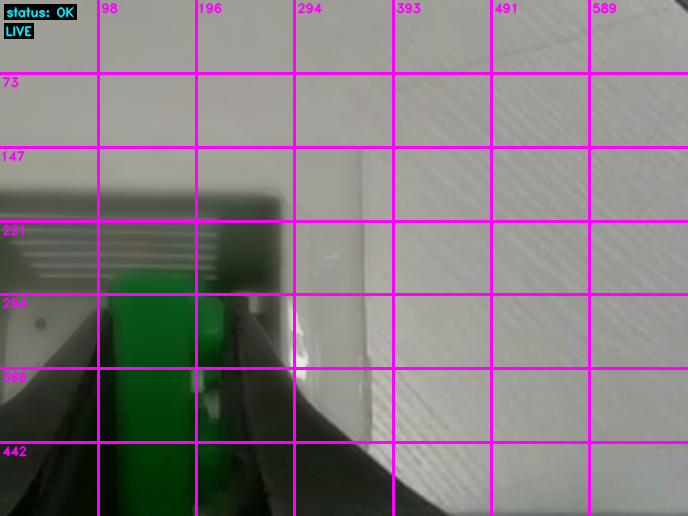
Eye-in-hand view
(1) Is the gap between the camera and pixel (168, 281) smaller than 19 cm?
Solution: yes
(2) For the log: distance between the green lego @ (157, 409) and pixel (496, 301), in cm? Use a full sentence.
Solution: In the real scene, the green lego @ (157, 409) and pixel (496, 301) are separated by 22.6 cm, point to point.
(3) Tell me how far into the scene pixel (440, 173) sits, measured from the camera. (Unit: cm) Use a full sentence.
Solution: Looking through the camera, pixel (440, 173) is about 34.6 cm away.
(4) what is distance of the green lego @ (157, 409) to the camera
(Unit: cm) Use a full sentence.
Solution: From the lens, the green lego @ (157, 409) is about 12.4 cm away.
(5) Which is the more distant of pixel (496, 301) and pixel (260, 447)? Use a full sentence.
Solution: In terms of distance to the camera, between pixel (496, 301) and pixel (260, 447) the larger belongs to pixel (496, 301).
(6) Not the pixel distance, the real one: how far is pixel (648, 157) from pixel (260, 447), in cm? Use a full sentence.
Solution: The real-world distance between pixel (648, 157) and pixel (260, 447) is approximately 28.9 cm.
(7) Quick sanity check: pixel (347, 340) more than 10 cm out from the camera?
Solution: yes
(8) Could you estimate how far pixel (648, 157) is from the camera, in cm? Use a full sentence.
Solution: Pixel (648, 157) sits 35.6 cm from the camera.
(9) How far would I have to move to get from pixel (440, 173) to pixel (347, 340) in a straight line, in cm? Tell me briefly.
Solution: Straight-line distance, pixel (440, 173) to pixel (347, 340): 15.7 cm.
